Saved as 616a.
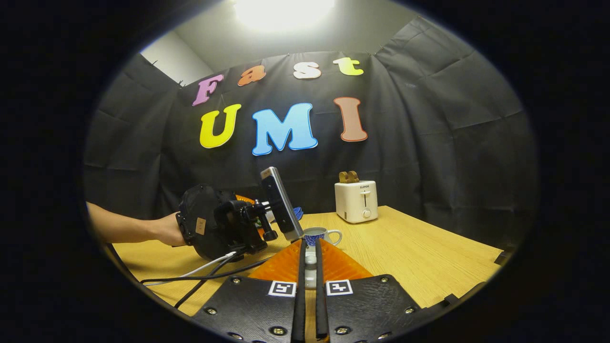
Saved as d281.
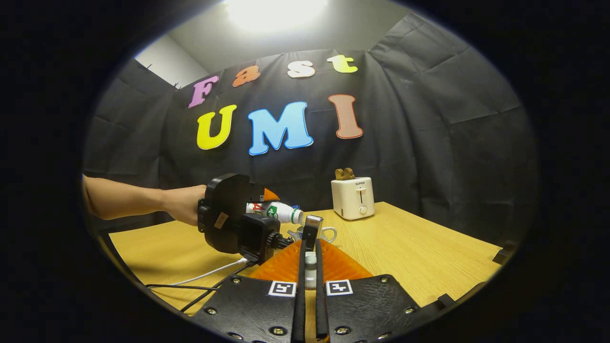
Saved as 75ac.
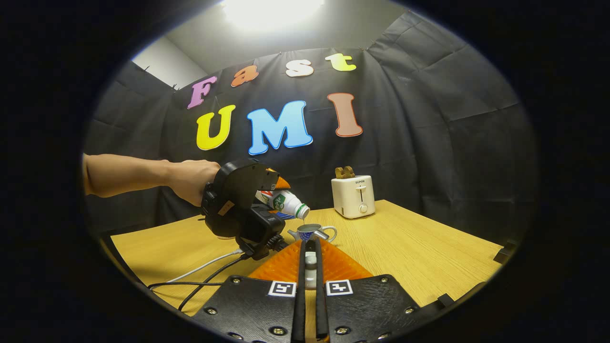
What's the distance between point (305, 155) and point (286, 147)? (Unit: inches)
That's roughly 4.2 inches.

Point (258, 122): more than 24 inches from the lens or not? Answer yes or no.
Yes

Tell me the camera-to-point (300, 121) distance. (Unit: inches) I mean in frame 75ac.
Roughly 30.1 inches from the viewpoint.

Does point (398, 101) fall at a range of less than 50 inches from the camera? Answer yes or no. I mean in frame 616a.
Yes

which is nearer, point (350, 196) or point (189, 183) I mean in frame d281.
Point (350, 196) is closest.

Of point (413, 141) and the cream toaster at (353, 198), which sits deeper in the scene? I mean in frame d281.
Point (413, 141), by depth.

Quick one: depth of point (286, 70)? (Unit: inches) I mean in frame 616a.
Roughly 33.2 inches.

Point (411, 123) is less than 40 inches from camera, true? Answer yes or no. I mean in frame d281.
Yes

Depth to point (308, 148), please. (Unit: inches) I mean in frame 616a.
Maybe 29.6 inches.

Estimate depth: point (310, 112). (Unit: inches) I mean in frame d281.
Looks like 30.5 inches.

